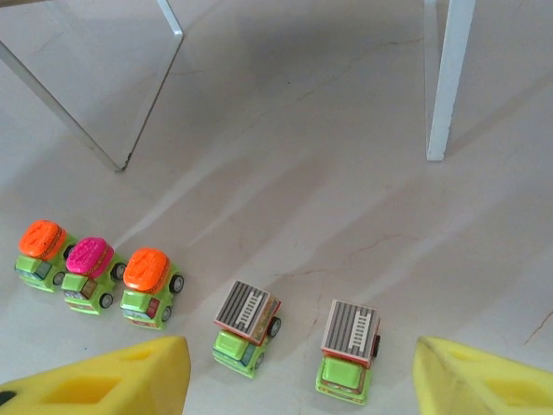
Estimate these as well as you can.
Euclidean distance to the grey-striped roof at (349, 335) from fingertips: 107 mm.
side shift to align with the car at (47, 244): 193 mm left.
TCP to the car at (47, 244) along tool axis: 169 mm.
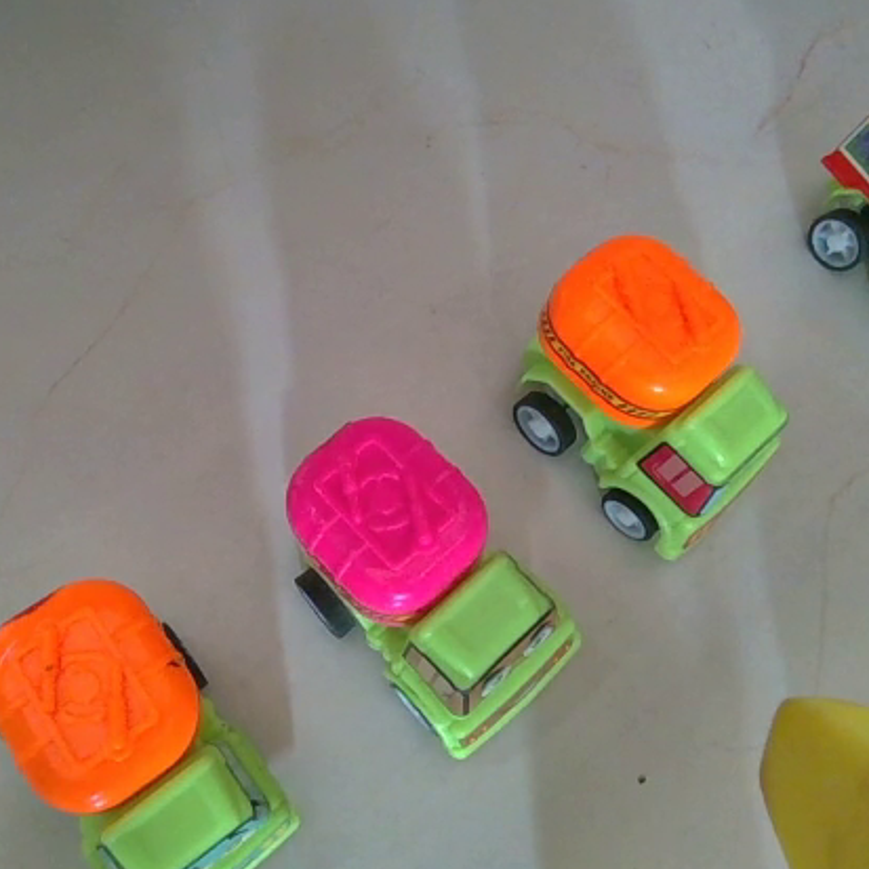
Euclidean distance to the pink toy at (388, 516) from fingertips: 36 mm.
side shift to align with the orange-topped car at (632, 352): 45 mm right.
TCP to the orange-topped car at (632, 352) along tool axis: 55 mm.
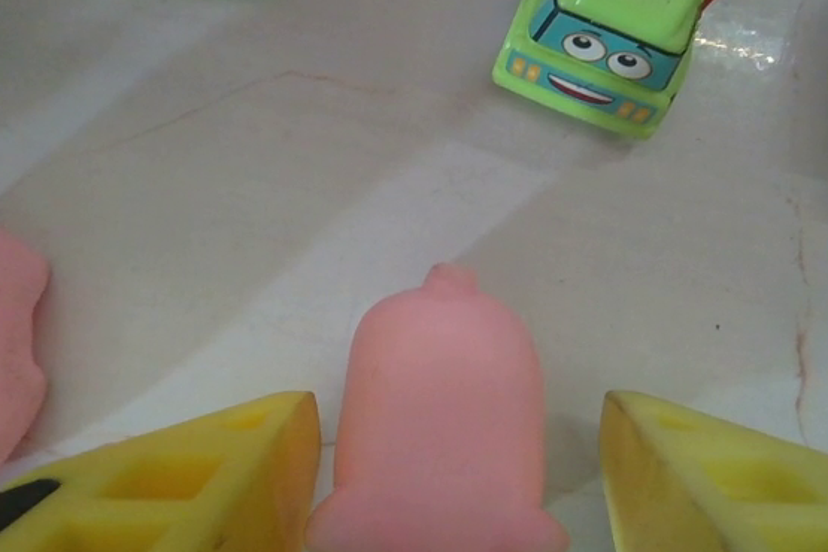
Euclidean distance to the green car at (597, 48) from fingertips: 62 mm.
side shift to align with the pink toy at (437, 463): 3 mm left.
